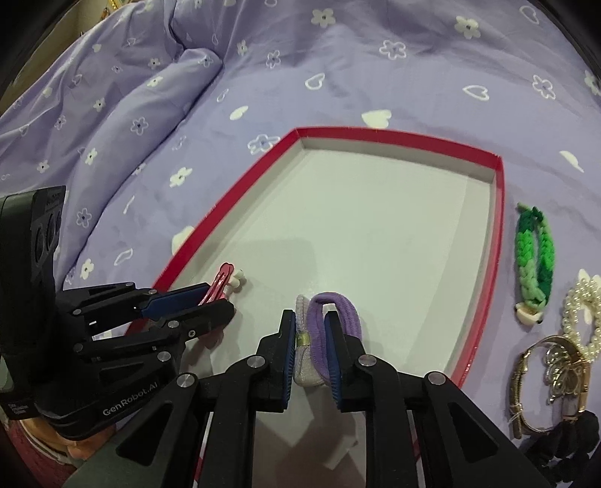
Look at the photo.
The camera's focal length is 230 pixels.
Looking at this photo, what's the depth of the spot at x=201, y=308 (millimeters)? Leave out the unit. 134
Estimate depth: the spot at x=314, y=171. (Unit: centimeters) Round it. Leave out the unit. 21
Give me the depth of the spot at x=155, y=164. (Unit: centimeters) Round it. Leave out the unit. 38
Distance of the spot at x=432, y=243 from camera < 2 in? no
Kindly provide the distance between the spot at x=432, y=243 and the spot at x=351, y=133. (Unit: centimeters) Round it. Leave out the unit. 13
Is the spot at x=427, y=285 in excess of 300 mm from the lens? no
